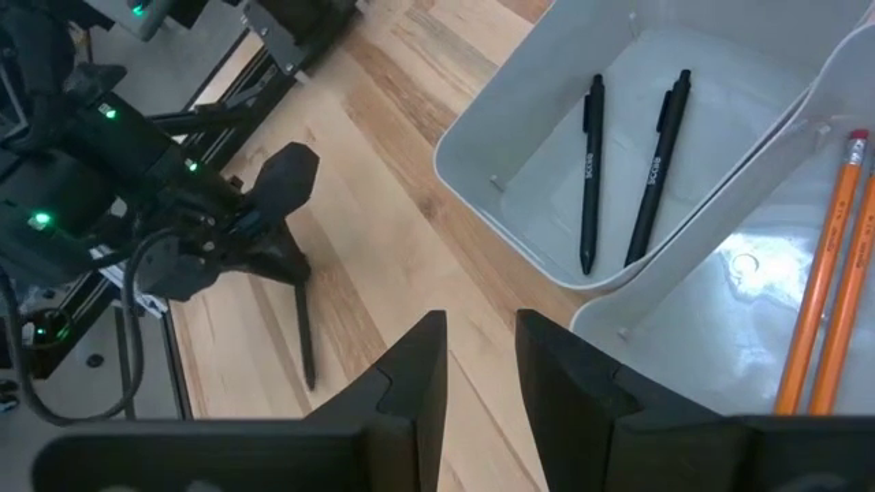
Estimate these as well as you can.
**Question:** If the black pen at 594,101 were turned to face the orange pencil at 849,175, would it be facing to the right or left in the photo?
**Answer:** right

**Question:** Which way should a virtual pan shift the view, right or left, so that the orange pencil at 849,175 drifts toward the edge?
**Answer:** left

